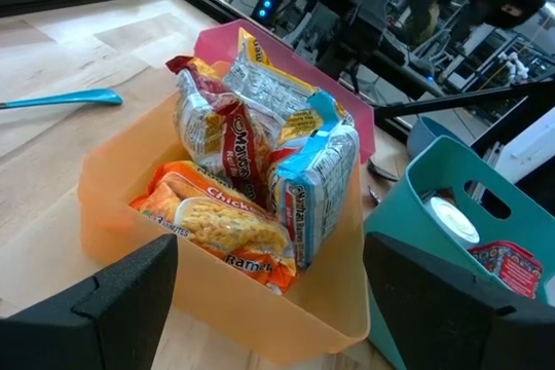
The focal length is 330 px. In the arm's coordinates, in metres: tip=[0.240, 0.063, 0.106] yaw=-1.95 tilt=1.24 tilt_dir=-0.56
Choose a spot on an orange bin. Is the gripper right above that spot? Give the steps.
Orange bin: at (296, 325)
Where the gripper would land: below the picture
Gap right in the picture: about 0.061 m
Gap up in the picture: about 0.019 m
Picture right, in the arm's axes = (cos(yaw), sin(yaw)) = (cos(-1.95), sin(-1.95)) = (-0.370, -0.929)
Picture up, in the arm's axes = (-sin(yaw), cos(yaw)) = (0.929, -0.370)
Move = gap right * picture right + gap up * picture up = 0.061 * (-0.370, -0.929) + 0.019 * (0.929, -0.370) = (-0.005, -0.064) m
Goal = tip + move = (0.240, 0.063) + (-0.005, -0.064) = (0.235, -0.001) m
Length of the move = sqrt((-0.005)^2 + (-0.064)^2) = 0.064 m
Lined up (within 0.02 m)? 0.064 >= 0.02, so no
